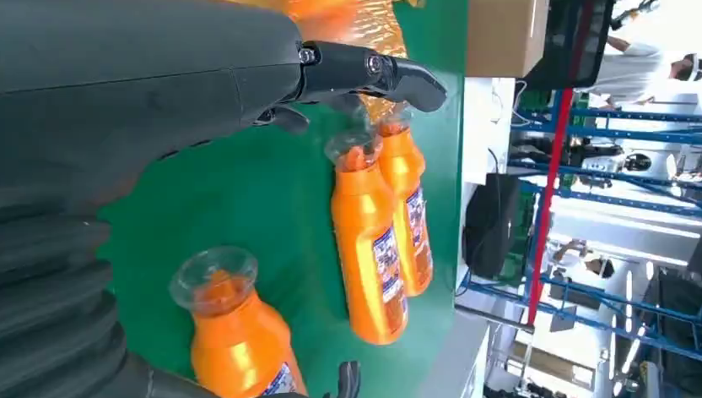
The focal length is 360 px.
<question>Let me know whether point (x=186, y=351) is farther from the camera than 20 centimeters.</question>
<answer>yep</answer>
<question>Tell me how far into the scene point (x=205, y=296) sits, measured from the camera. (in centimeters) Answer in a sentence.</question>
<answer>The distance from the camera to point (x=205, y=296) is 26.0 centimeters.</answer>
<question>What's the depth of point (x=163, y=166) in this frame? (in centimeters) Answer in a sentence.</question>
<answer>From the lens, point (x=163, y=166) is about 25.6 centimeters away.</answer>
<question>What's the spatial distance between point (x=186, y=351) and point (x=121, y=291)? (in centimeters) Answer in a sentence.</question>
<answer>The distance separating point (x=186, y=351) and point (x=121, y=291) is roughly 8.2 centimeters.</answer>
